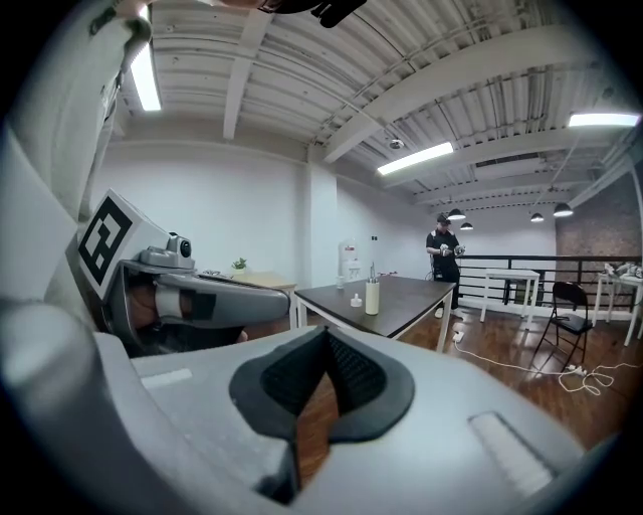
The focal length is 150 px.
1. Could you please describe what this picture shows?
A fisheye view from a gripper shows a room with a wooden floor, a dark-topped table with a few items on it, and a person in dark clothes standing near a black railing.
2. Which is the more distant of the bottle at (373, 296) and the point at (442, 252)? Reply in plain English.
The point at (442, 252) is the farther one.
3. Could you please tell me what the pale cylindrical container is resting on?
The dark-topped table
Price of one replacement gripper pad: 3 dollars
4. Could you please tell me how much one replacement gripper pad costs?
3 dollars
5. Has the spot at (235, 253) got more than 80 cm of space between it and the camera? (yes/no)
Yes.
